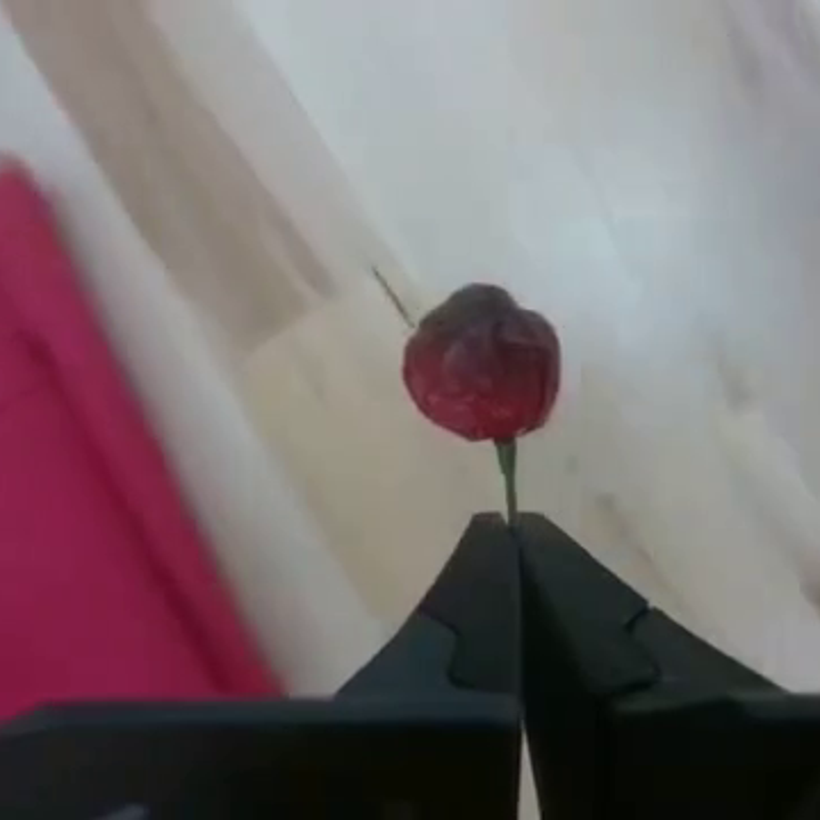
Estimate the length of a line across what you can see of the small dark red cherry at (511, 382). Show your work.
Physical span: about 1.9 cm
Opposite edges: (451, 431), (559, 344)
Span in the image = sqrt((559 - 451)^2 + (431 - 344)^2) = 139 px
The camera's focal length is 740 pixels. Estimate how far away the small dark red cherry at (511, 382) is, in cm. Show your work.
Distance = focal length * physical span / span in the image = 740 * 1.9 / 139 = 10.1 cm
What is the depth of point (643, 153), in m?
0.130
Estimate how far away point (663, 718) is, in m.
0.050
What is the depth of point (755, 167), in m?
0.127
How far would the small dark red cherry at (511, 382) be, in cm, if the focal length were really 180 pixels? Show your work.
Distance = focal length * physical span / span in the image = 180 * 1.9 / 139 = 2.5 cm
